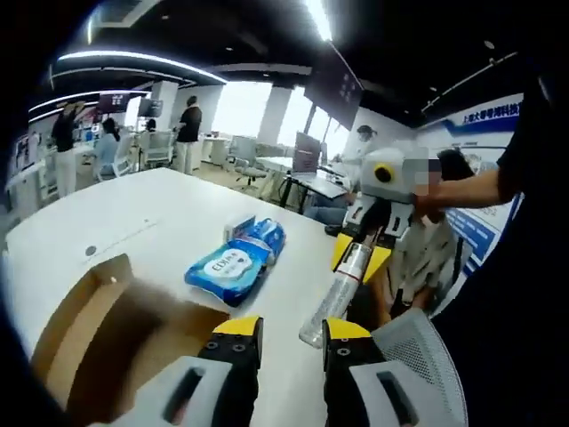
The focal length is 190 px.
- how far is it the wipes located at <236, 261> to the spot at <372, 169>
1) 0.20m
2) 0.30m
- 2
- how far is it the spot at <300, 300> to the spot at <373, 90>
1) 4.12m
2) 2.01m
- 1
- how far is it the spot at <283, 108> to the spot at <209, 105>
1) 0.51m
2) 1.02m
3) 2.04m
4) 4.09m
- 3
- how far is it the spot at <233, 135> to the spot at <349, 350>
1) 2.36m
2) 9.66m
3) 19.53m
4) 4.77m
- 4
- camera to the wipes located at <236, 261> distance pls
1) 0.13m
2) 0.22m
3) 0.08m
4) 0.36m
- 4
- Tell me how far into the scene the spot at <283, 108> sits, measured from the camera.
1) 3.66m
2) 1.80m
- 1
